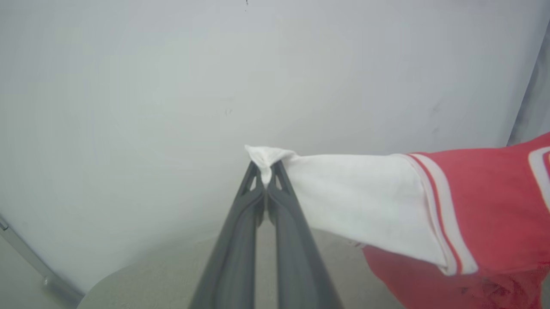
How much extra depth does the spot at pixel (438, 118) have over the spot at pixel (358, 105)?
105 millimeters

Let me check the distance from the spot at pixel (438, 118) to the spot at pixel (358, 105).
358 millimeters

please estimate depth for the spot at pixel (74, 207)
544 millimeters

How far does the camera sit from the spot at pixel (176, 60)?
485 millimeters

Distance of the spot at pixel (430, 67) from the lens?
664 millimeters

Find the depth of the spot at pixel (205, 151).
576 millimeters

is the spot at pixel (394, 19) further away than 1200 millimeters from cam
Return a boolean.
False

